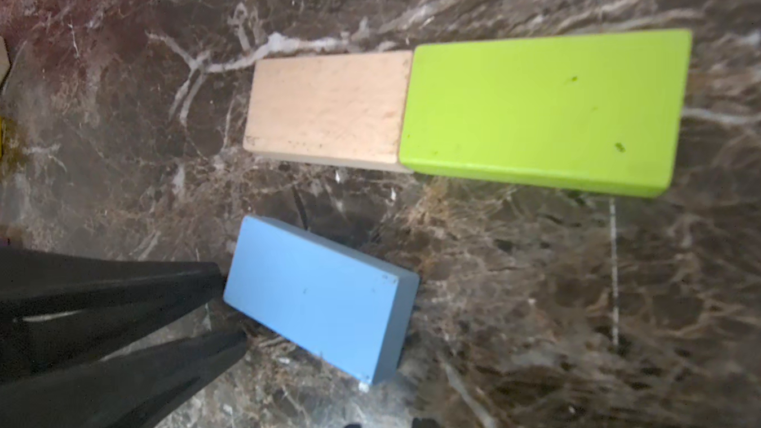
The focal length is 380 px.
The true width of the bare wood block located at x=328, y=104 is thirty-one millimetres.
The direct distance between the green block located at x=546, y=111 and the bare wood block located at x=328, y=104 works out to sixty-one millimetres.
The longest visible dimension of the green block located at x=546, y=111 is sixty millimetres.
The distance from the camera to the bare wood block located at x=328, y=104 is one hundred thirteen millimetres.
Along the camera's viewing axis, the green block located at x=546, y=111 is eighty-five millimetres out.
